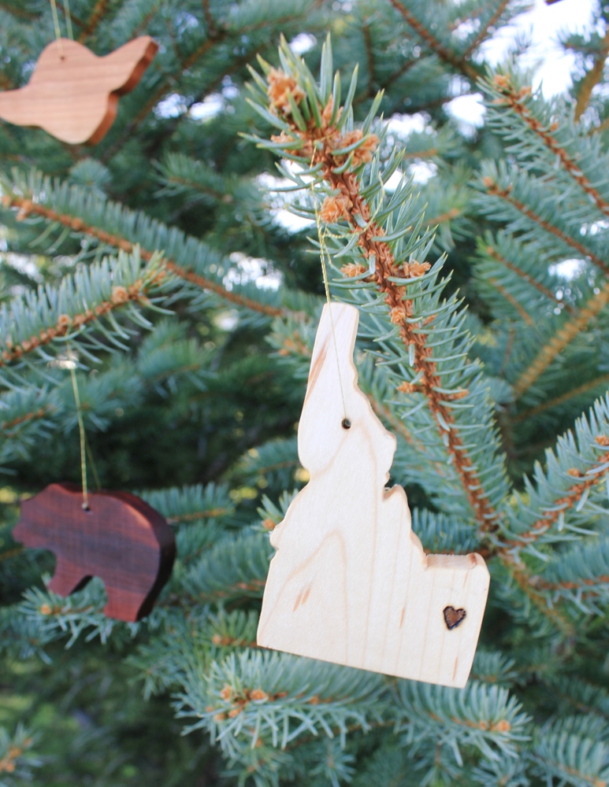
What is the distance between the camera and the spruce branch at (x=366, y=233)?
~209 mm

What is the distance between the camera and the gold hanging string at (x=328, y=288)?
~247 mm

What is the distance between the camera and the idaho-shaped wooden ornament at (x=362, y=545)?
~243 mm

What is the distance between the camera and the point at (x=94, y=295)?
~290 mm

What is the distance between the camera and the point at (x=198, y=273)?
~368 mm

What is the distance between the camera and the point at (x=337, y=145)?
~194 mm

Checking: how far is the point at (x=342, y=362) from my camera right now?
~242 mm

